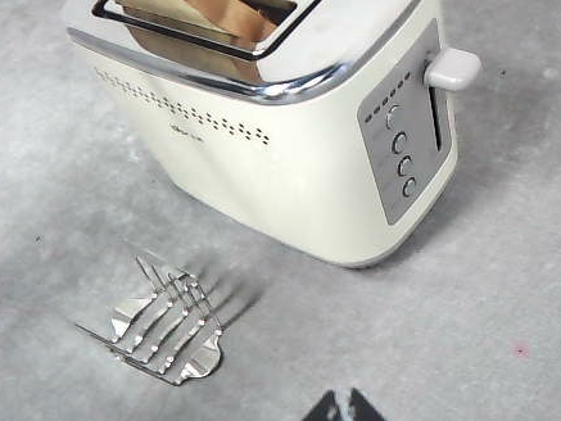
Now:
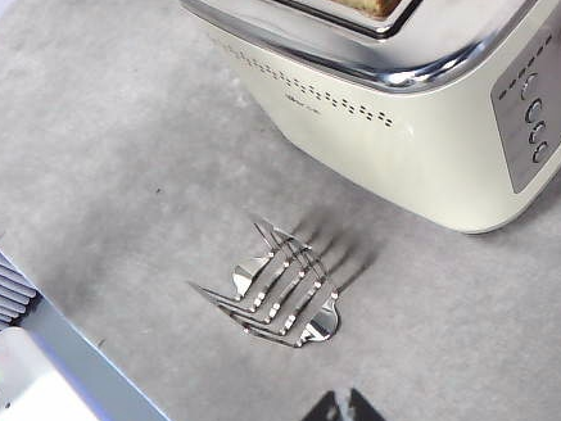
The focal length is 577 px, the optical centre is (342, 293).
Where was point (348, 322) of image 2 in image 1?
[231, 358]
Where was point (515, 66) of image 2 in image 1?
[378, 92]
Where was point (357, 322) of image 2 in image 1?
[240, 357]
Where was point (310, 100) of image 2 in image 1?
[193, 127]
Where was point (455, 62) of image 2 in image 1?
[322, 77]
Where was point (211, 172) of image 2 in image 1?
[96, 220]
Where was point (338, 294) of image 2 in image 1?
[222, 331]
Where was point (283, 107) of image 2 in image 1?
[169, 142]
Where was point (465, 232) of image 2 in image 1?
[346, 266]
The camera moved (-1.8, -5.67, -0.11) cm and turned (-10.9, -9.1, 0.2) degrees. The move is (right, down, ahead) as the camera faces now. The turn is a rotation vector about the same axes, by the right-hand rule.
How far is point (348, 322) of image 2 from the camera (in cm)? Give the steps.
Match in image 1: (231, 358)
Lens distortion: small
With the camera's turn undone = (231, 358) rotated by (10.9, 9.1, -0.2) degrees = (324, 248)
Disparity in y = 248 - 322 = -74 px
Pixels from centre = 248 - 293 = -45 px
Depth = (focal length * move down - pixels from centre * move ahead) / disparity = (577 * (-5.67) - (-45) * (-0.11)) / (-74) = (-3271.59 - 4.95) / (-74) = -3276.54 / (-74) = 44.3 cm
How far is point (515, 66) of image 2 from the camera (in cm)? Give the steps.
Match in image 1: (378, 92)
Lens distortion: small
With the camera's turn undone = (378, 92) rotated by (10.9, 9.1, -0.2) degrees = (479, -49)
Disparity in y = -49 - 66 = -115 px
Pixels from centre = -49 - 293 = -342 px
Depth = (focal length * move down - pixels from centre * move ahead) / disparity = (577 * (-5.67) - (-342) * (-0.11)) / (-115) = (-3271.59 - 37.62) / (-115) = -3309.21 / (-115) = 28.8 cm
